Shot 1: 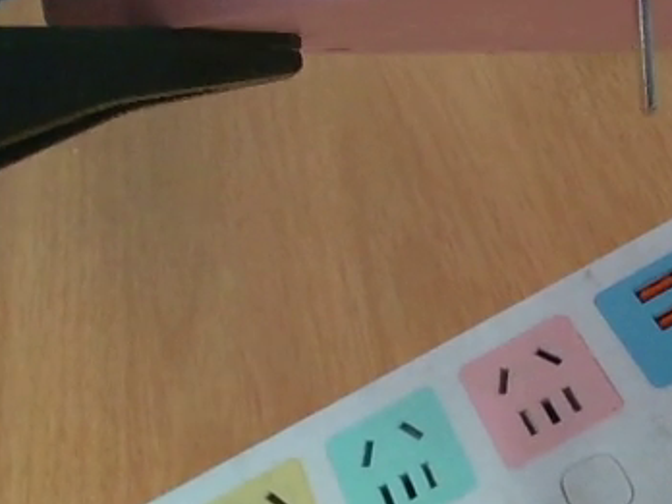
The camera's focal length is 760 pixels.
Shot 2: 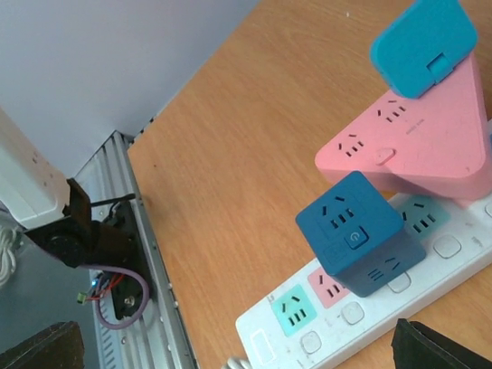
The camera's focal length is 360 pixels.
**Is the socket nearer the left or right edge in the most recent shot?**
right

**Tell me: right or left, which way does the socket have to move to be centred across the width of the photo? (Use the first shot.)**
left

